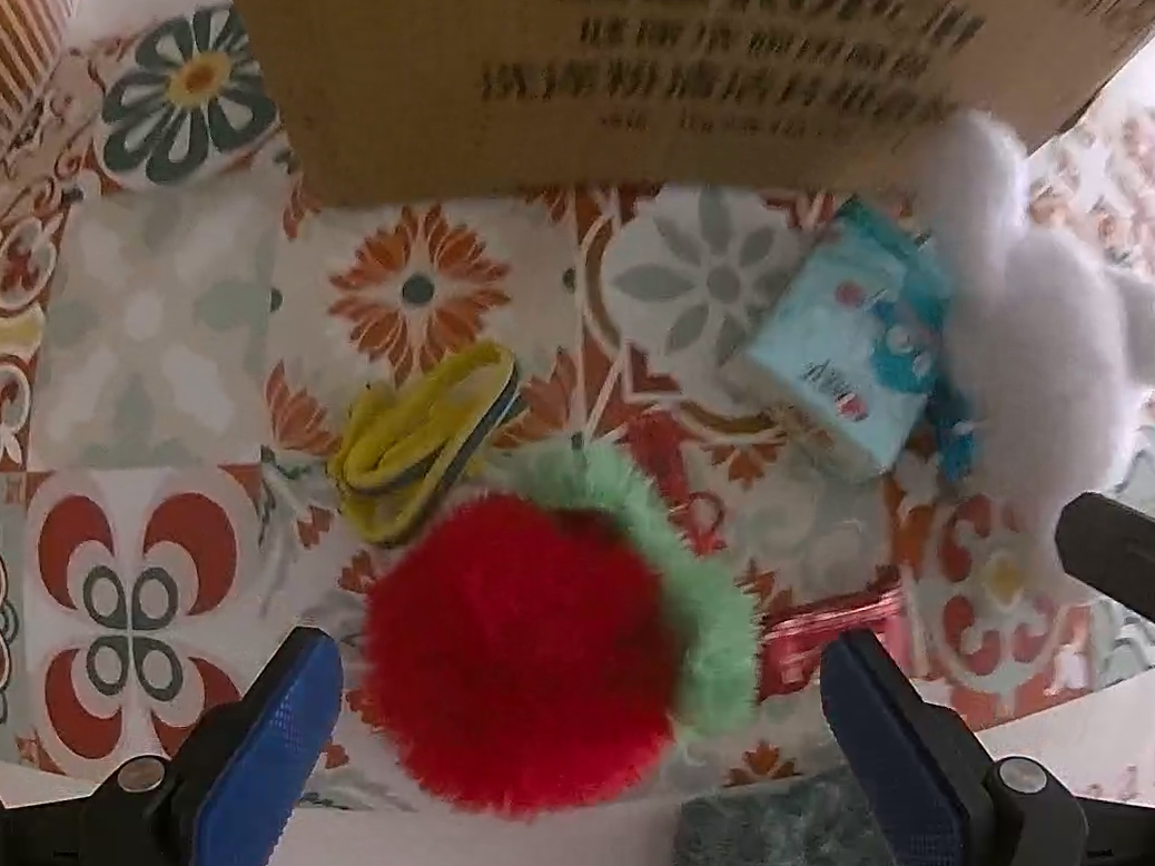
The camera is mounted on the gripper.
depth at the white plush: 5.7 inches
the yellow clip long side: 2.2 inches
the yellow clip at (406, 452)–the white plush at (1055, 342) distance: 6.6 inches
